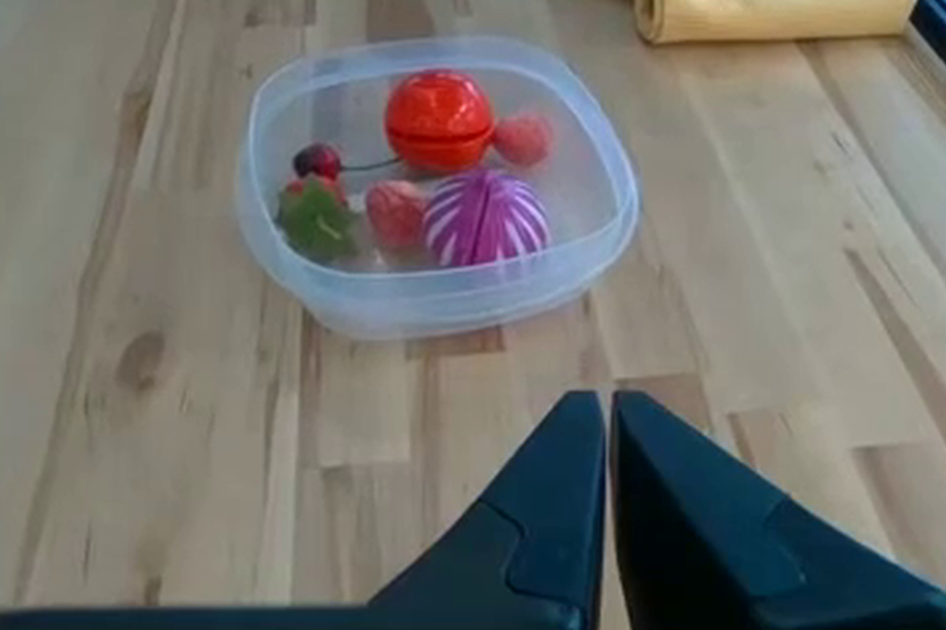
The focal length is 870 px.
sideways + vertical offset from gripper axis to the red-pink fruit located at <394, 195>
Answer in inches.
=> To line the gripper up with the red-pink fruit located at <394, 195> in its own frame, it should move 2.9in left and 1.9in down.
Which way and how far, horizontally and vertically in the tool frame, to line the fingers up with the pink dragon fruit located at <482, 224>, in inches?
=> Aligning the claw with the pink dragon fruit located at <482, 224> in the gripper frame takes 1.3in left and 2.1in down.
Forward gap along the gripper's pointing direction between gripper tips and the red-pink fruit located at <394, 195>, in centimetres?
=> Along where the gripper points, the separation between its tips and the red-pink fruit located at <394, 195> is 29.3cm.
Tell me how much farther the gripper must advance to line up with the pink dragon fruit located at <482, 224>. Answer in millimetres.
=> The remaining forward travel before the fingers are even with the pink dragon fruit located at <482, 224> is 268mm.
